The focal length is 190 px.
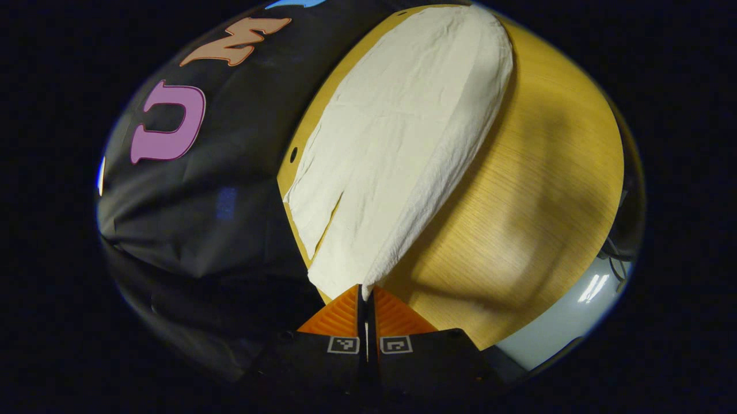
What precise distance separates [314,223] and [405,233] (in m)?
0.226

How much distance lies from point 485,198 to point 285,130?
0.658 m

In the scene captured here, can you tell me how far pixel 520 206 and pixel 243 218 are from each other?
0.736m

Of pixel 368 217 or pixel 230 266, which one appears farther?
pixel 230 266

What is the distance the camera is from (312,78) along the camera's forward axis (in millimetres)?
475

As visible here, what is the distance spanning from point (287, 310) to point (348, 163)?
59.1 cm

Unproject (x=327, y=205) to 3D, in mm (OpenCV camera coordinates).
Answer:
(-65, -8, 290)

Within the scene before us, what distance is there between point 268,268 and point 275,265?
0.121 feet

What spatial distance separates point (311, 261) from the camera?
0.313 meters

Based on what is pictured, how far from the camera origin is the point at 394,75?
213 millimetres

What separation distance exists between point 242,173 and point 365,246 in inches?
22.62

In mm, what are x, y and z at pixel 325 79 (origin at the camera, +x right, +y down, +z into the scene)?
(-157, -550, 503)

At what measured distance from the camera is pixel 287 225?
70.3 cm

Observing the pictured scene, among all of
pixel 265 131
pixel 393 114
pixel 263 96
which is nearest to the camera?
pixel 393 114

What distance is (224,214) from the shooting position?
511mm

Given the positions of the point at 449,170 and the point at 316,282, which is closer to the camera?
the point at 449,170

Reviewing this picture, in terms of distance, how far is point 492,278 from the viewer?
4.02 inches

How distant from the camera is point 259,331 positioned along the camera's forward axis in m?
0.361

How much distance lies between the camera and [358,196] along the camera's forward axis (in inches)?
8.92

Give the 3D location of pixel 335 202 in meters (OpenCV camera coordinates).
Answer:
(-0.048, -0.014, 0.271)

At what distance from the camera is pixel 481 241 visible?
11.5 cm

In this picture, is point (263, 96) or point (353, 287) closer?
point (353, 287)

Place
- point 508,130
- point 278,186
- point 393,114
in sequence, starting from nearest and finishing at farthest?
point 508,130 < point 393,114 < point 278,186
